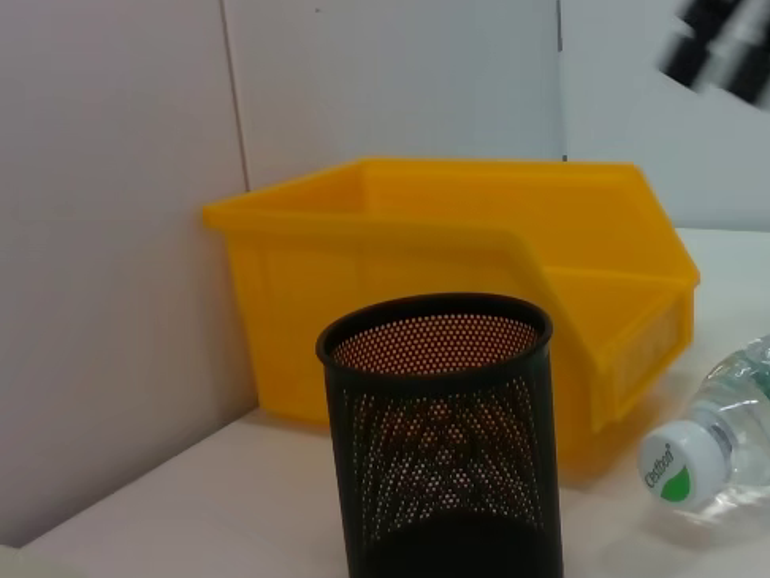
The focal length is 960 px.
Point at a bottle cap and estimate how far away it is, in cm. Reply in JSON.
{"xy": [685, 471], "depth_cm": 37.0}
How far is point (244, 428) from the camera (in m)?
0.519
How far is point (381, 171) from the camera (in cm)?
58.4
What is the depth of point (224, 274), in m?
0.522
